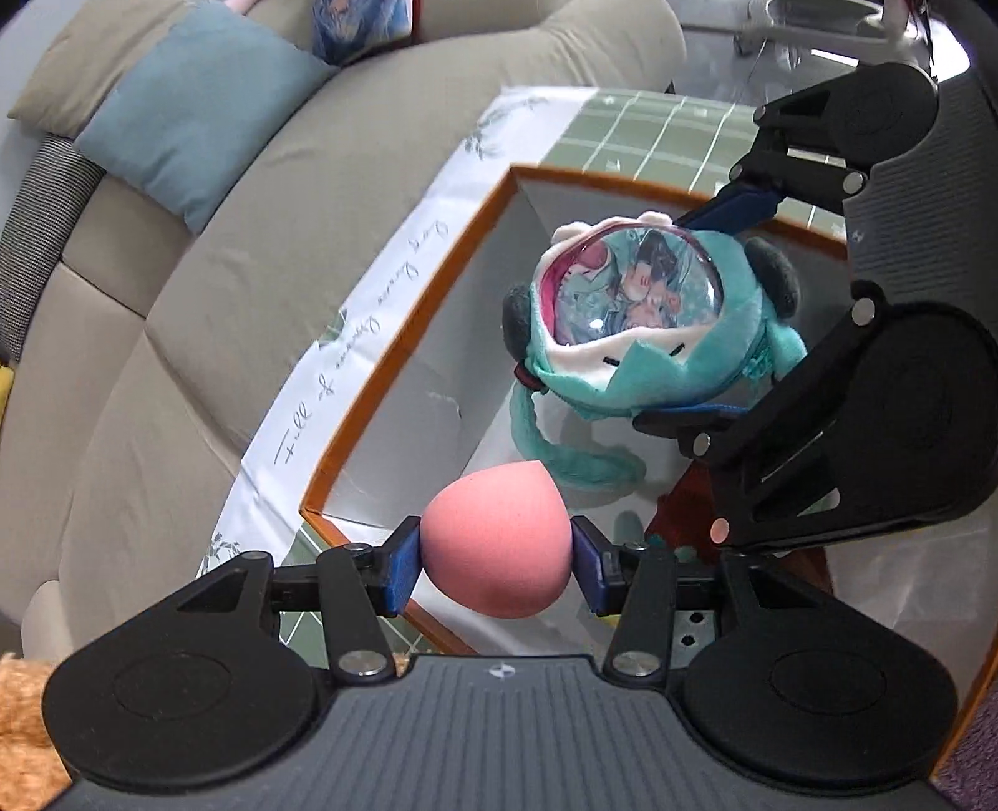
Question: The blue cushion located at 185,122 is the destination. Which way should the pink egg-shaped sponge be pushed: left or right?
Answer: Left.

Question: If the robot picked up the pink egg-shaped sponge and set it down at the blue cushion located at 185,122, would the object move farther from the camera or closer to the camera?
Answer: Farther.

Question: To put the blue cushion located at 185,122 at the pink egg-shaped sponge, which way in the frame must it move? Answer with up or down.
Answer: Down.

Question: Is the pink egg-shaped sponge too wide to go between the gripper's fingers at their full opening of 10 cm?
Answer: No.

